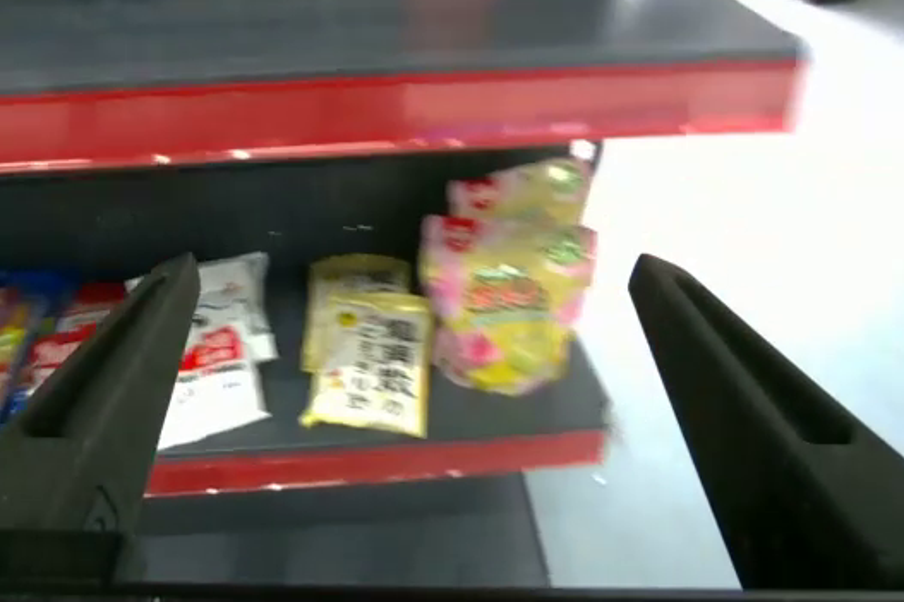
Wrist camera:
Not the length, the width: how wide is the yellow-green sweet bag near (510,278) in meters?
0.151
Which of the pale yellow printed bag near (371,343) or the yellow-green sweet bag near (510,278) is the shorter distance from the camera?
yellow-green sweet bag
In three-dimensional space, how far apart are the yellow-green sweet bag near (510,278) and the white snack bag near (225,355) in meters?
0.333
